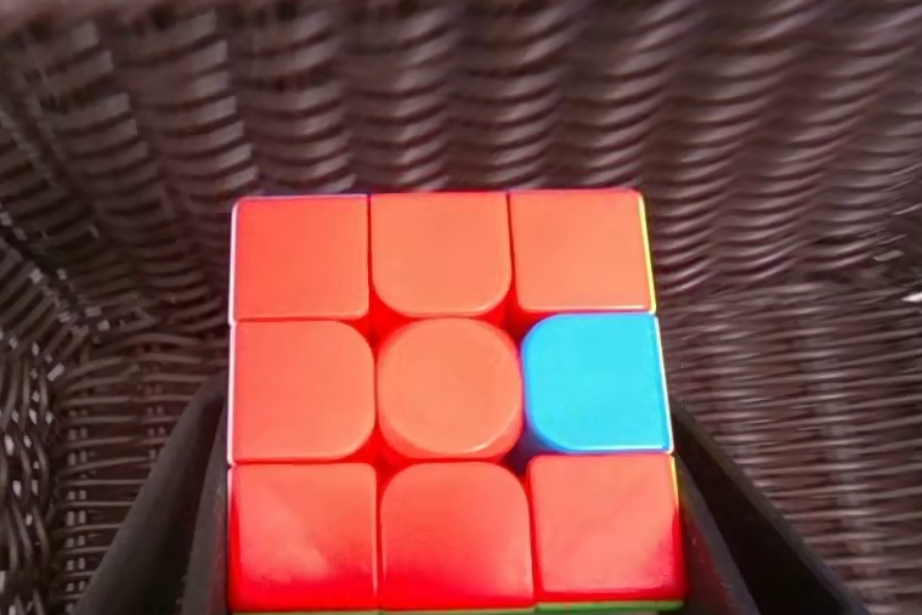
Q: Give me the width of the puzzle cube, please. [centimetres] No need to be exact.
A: 2cm.
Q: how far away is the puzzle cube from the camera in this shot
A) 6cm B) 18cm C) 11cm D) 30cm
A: C
